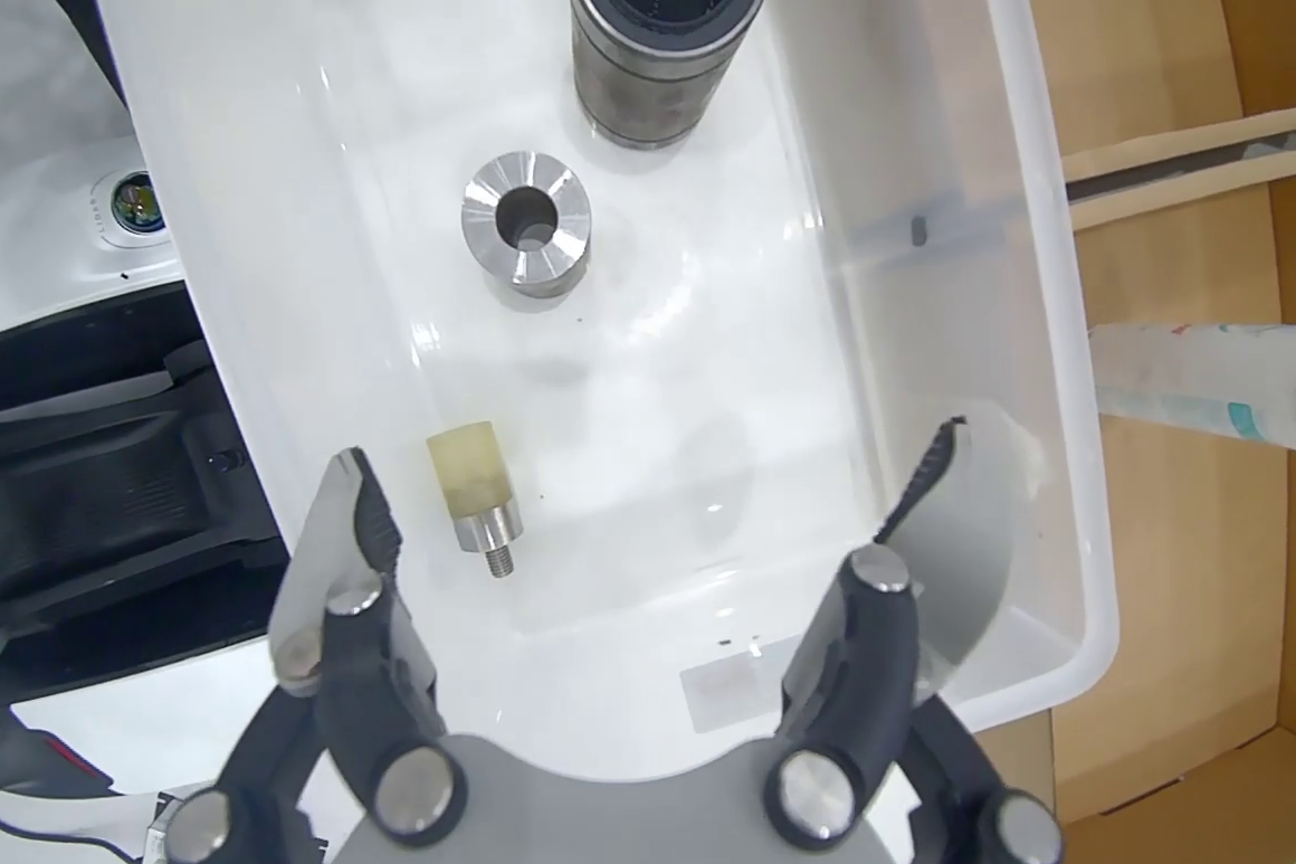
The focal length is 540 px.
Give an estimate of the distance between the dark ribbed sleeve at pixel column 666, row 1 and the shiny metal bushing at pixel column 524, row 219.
3.3 inches.
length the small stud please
2.5 inches.
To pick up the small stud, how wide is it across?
1.0 inches.
